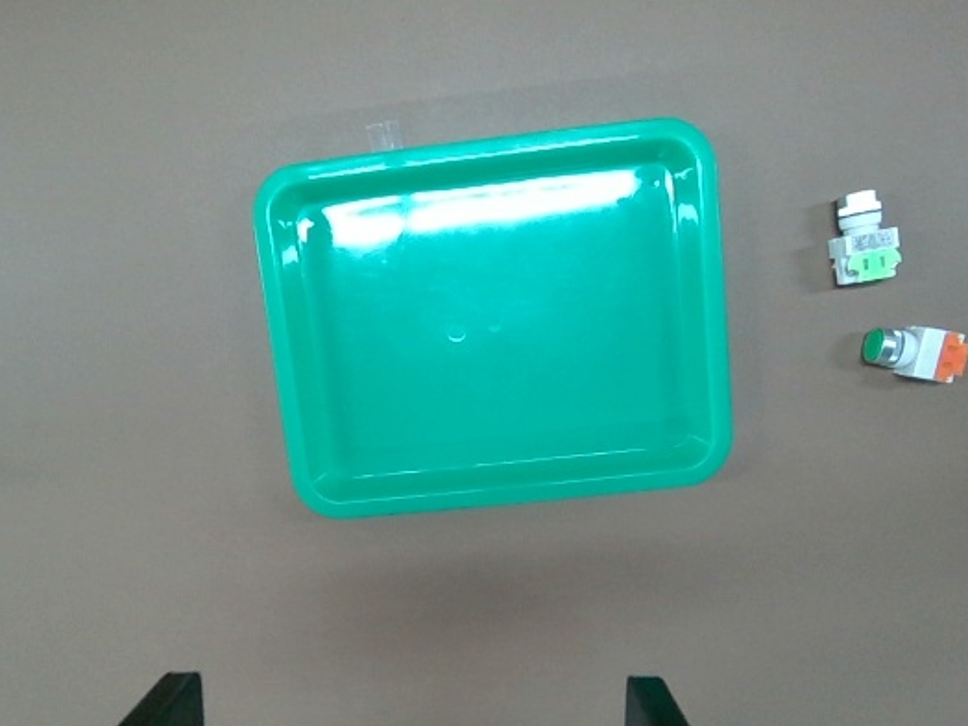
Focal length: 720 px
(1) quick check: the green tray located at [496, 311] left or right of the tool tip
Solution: Right
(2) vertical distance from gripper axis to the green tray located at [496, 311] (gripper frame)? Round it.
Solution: Up 11 centimeters
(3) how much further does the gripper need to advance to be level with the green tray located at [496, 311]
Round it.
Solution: 39 centimeters
